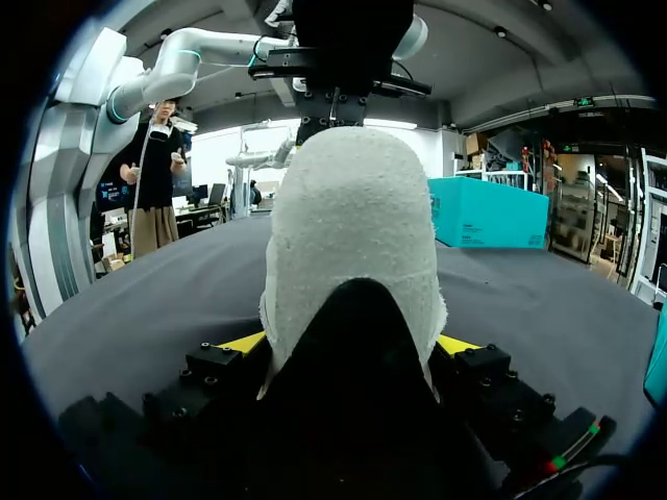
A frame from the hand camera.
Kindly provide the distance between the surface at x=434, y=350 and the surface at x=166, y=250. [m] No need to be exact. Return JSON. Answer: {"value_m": 0.52}
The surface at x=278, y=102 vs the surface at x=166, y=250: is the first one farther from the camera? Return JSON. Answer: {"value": true}
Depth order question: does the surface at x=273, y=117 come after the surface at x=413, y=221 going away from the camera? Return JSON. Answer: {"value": true}
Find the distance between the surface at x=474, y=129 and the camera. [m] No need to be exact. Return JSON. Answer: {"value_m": 3.88}
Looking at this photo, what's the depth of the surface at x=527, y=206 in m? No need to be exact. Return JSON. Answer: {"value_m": 0.37}
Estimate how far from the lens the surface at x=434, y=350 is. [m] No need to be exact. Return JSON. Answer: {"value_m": 0.09}
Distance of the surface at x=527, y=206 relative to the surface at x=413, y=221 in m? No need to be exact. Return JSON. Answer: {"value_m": 0.49}
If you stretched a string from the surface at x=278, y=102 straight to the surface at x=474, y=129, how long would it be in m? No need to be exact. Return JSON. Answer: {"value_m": 4.56}
